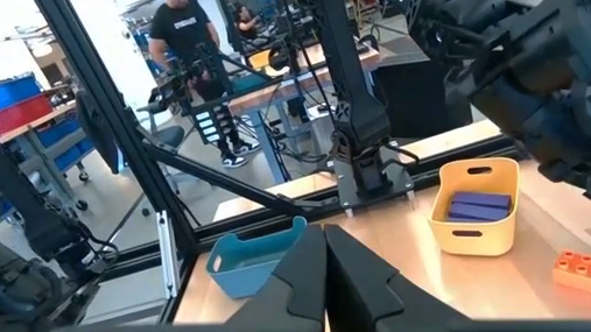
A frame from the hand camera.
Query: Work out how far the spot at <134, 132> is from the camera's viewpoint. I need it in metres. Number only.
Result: 0.610
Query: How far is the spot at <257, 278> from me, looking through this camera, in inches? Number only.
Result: 20.4
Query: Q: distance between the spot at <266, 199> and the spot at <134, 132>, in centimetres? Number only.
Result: 24.4
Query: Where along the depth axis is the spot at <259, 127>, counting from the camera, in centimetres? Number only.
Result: 195.6
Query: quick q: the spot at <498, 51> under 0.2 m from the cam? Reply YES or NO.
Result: NO
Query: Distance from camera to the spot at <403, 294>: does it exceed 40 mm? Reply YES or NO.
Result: YES
